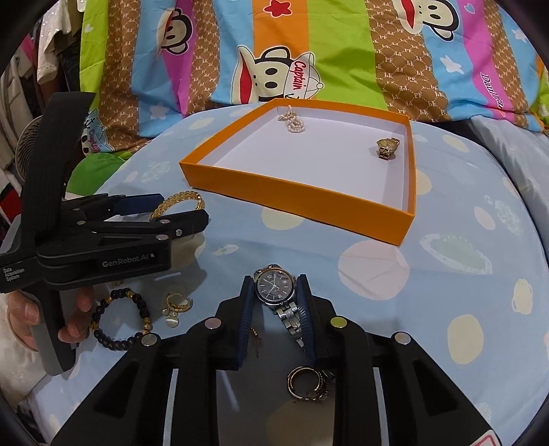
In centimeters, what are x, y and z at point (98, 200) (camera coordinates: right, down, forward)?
(-15.5, -2.7, 13.7)

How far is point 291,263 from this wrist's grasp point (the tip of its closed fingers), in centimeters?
2.0

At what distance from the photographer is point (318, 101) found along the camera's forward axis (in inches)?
10.54

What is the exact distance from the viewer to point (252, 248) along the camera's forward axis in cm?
15.1

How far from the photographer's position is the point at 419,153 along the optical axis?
20.4 cm

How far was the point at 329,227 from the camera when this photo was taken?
15.2 cm

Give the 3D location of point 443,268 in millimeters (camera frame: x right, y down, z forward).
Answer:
(118, 26, 114)

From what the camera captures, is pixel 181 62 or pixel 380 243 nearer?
pixel 380 243

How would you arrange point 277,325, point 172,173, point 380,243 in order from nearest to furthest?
point 277,325, point 380,243, point 172,173

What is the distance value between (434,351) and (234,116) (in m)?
0.41

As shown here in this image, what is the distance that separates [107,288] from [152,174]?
0.582 feet

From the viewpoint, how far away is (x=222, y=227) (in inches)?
6.64

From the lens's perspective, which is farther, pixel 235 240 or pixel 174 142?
pixel 174 142

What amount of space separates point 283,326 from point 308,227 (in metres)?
0.07

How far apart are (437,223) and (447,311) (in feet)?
0.25

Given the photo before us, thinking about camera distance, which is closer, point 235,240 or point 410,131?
point 235,240

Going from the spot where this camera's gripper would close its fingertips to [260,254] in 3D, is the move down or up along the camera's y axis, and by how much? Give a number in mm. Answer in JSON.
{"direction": "up", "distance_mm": 20}

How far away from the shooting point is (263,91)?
39.8 centimetres

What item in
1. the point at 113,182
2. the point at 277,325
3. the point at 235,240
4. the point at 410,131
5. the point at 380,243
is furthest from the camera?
the point at 113,182

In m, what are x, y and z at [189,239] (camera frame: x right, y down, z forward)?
(-0.072, 0.007, 0.167)

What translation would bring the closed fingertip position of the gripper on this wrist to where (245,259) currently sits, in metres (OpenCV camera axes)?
(-0.022, -0.017, 0.017)

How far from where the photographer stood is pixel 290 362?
9.9 cm

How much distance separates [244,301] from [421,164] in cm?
23.0

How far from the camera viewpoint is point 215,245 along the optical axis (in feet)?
0.52

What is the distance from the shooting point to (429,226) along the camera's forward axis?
0.14 metres

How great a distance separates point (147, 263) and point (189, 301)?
0.153 ft

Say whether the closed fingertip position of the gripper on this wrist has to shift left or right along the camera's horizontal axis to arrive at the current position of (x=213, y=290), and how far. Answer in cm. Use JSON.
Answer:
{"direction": "left", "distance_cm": 4.3}
